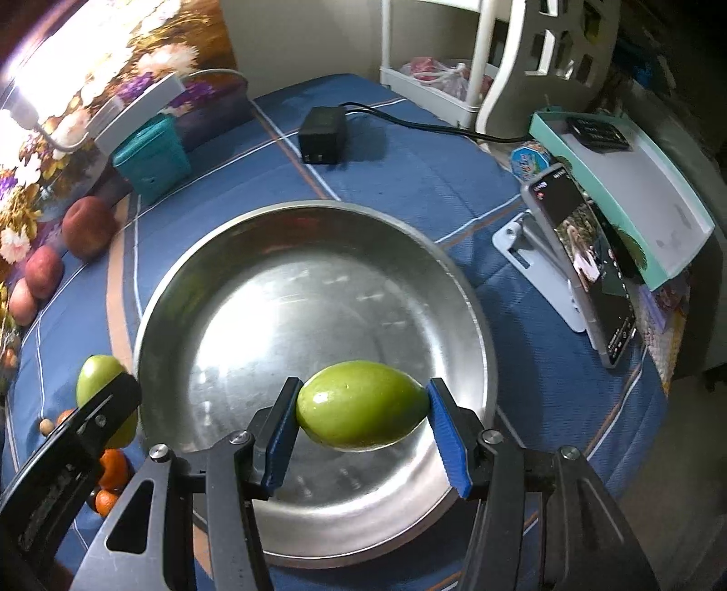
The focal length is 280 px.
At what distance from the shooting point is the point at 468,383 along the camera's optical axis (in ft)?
0.492

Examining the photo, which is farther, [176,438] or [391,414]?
[176,438]

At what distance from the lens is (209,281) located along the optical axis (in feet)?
0.627

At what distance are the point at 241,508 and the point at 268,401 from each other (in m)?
0.128

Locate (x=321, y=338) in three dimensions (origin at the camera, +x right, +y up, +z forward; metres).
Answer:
(-0.027, -0.017, 0.185)

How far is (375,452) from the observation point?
0.156 m

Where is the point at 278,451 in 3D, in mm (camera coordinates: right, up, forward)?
(-25, -42, 73)

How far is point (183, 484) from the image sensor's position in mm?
58

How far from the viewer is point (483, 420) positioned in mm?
132

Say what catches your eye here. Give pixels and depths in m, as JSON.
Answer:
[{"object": "stand", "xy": [547, 282], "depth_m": 0.196}, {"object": "black adapter", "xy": [322, 137], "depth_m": 0.220}]

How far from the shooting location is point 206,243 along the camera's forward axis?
179mm

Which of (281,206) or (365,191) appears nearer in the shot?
(281,206)

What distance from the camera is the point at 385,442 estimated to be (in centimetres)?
9.6

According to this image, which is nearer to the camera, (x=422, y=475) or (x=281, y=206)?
(x=422, y=475)

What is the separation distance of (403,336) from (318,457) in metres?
0.096

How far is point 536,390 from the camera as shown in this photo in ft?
0.545

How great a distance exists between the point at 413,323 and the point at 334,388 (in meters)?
0.098

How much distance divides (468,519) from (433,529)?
2.4 centimetres
